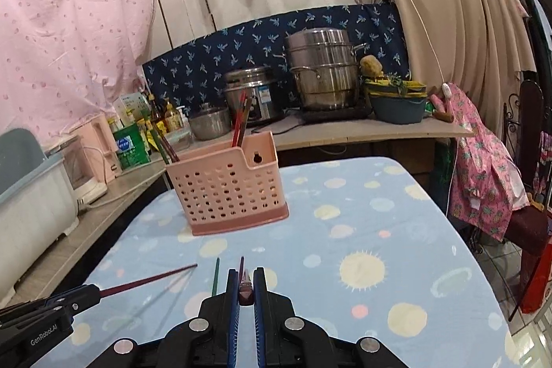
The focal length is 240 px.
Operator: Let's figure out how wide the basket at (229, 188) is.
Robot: Best guess: 7.1 inches.
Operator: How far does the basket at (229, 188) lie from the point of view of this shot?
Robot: About 15.7 inches from the camera.
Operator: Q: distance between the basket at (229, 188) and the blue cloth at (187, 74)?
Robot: Estimated: 43.5 inches.
